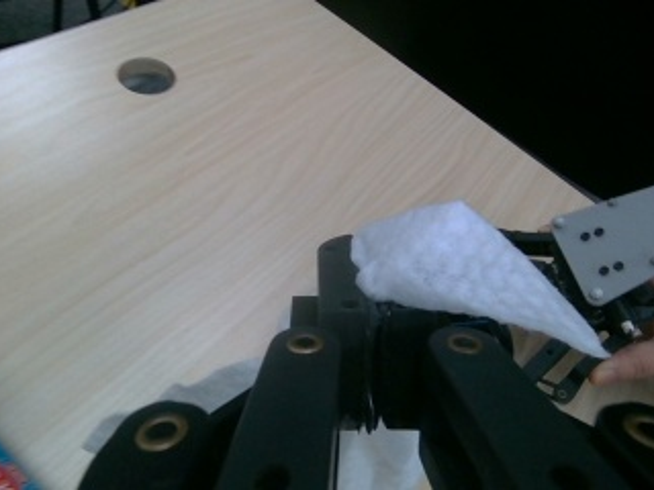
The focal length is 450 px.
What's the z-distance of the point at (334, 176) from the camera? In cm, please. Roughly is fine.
The depth is 39 centimetres.
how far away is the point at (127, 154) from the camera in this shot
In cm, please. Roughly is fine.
Close to 34 centimetres.
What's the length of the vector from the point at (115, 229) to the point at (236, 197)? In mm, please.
Approximately 92 millimetres.
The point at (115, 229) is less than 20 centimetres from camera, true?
nope
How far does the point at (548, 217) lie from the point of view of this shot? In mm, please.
It's about 440 millimetres away.
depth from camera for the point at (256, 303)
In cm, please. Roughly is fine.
That's 31 centimetres.
